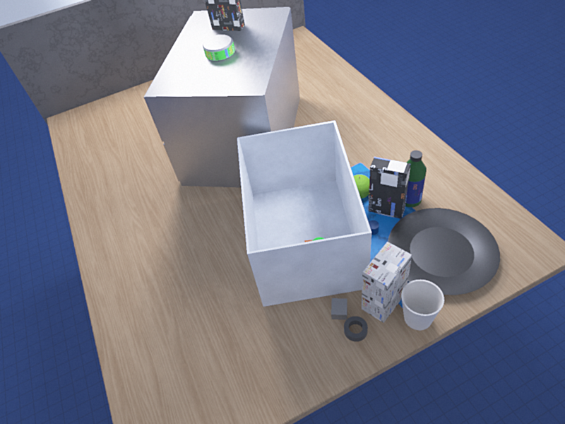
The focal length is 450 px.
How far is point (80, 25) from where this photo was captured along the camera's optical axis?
1594 mm

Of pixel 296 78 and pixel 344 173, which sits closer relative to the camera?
pixel 344 173

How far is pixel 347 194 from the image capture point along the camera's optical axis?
3.777ft

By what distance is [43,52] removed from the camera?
1.599 metres

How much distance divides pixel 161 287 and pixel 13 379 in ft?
4.277

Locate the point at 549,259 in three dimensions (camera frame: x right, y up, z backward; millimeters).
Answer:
(646, -115, -1093)

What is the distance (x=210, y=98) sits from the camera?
1140mm

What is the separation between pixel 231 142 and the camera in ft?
4.078

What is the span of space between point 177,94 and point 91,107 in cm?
78.5

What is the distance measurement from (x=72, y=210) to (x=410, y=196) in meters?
1.012

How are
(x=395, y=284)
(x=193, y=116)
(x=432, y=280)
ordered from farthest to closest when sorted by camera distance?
(x=193, y=116) > (x=432, y=280) > (x=395, y=284)

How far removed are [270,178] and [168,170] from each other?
1.230 feet

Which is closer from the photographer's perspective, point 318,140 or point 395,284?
point 395,284

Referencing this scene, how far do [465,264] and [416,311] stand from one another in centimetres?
18.1

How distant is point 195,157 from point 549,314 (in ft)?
5.230

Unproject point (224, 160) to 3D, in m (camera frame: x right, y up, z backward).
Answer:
(-0.167, 0.149, -1.300)

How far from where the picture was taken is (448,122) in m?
2.750

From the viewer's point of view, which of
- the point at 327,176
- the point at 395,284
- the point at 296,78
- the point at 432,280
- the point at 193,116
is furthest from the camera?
the point at 296,78

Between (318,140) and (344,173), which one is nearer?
(344,173)

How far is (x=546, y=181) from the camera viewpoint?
2359 millimetres

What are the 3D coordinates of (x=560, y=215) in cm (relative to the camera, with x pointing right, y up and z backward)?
(135.7, -1.6, -221.0)

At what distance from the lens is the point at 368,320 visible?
104.6 centimetres

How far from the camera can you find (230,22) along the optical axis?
4.341ft
